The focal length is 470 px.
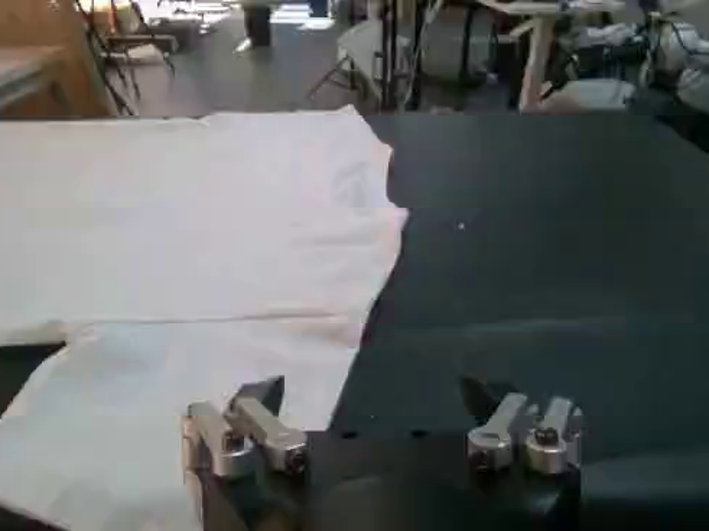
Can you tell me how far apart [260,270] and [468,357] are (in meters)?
0.184

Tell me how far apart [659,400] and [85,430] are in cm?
35.0

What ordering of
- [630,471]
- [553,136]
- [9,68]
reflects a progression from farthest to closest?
[9,68] → [553,136] → [630,471]

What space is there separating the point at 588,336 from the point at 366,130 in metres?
0.450

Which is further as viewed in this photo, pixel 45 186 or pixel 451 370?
pixel 45 186

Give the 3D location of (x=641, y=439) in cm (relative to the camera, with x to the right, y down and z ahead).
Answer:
(17.0, 10.3, 27.6)

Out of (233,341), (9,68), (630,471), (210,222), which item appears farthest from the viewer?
(9,68)

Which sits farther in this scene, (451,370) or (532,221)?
(532,221)

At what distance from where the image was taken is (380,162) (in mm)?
591

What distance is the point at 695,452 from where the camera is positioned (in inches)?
10.59

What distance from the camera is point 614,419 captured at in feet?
0.941

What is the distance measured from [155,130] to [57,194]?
21.0 centimetres

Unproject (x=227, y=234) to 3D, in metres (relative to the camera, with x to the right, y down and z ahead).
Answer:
(-0.121, -0.029, 0.448)

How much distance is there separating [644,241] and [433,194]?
0.700ft

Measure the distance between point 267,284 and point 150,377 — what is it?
0.388 feet

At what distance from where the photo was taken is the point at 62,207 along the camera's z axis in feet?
1.614

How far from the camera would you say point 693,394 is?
30.4 centimetres

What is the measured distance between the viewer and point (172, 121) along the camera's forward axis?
0.715 m

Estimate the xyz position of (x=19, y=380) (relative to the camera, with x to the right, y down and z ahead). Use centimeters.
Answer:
(-21.8, 7.4, 30.0)

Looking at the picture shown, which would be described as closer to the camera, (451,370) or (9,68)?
(451,370)

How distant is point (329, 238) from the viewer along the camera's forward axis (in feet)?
1.455

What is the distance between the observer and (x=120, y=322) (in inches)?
13.47

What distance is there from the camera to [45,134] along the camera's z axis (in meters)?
0.671
